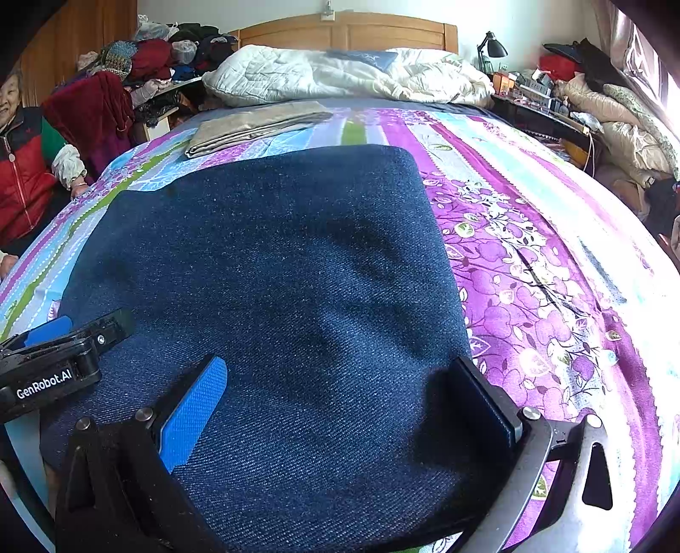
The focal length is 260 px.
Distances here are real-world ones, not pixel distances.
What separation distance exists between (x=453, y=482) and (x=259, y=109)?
2.645ft

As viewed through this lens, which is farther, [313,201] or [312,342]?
[313,201]

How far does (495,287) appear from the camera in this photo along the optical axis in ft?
0.520

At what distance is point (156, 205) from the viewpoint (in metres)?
0.172

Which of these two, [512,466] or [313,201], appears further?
[313,201]

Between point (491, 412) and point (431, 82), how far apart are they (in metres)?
1.265

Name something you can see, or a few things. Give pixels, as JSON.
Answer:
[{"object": "wooden headboard", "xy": [344, 31]}, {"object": "red jacket", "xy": [25, 174]}]

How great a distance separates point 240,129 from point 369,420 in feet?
1.809

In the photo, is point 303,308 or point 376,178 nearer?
point 303,308

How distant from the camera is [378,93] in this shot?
0.850 m

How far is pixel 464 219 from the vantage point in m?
0.214

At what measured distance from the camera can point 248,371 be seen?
0.110 meters

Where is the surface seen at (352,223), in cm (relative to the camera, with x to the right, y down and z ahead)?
(0.7, -3.3, 14.1)

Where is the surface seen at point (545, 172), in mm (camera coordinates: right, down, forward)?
(380, -203, 338)

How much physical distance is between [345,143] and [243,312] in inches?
14.23

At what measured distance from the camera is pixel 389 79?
85.4cm

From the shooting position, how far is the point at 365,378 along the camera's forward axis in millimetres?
103

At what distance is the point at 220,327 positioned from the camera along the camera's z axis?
0.408ft
